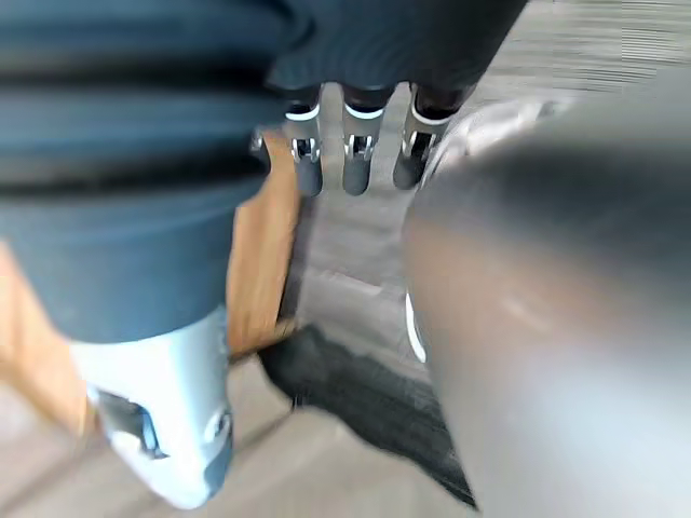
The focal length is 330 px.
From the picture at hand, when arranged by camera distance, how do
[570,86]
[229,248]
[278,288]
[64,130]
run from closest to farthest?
[64,130], [229,248], [570,86], [278,288]

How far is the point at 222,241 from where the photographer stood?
2.66 inches

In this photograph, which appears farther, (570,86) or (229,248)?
(570,86)

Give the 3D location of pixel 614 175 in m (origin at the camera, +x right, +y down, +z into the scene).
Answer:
(0.056, -0.019, 0.065)

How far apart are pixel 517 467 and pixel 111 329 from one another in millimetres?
87

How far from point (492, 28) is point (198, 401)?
0.105 m

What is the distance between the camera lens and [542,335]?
0.208 feet

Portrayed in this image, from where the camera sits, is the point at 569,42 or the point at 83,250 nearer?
the point at 83,250

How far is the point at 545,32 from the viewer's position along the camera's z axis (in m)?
0.569

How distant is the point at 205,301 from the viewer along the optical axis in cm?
7.3

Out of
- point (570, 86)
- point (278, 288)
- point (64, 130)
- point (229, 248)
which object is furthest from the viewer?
point (278, 288)

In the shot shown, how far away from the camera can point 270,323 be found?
2.569 ft

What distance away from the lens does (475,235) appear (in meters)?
0.087

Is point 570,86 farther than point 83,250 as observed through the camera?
Yes

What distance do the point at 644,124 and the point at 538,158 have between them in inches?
0.83

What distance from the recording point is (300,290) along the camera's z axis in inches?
29.94

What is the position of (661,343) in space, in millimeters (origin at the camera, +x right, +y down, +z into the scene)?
(48, 11, 47)

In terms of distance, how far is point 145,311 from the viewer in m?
0.066

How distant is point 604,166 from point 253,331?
74.7 centimetres

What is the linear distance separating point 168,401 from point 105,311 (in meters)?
0.027

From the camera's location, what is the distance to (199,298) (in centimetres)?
7.1

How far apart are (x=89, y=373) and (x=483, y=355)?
0.296ft

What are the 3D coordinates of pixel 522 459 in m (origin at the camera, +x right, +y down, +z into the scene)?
(0.037, 0.037, 0.065)
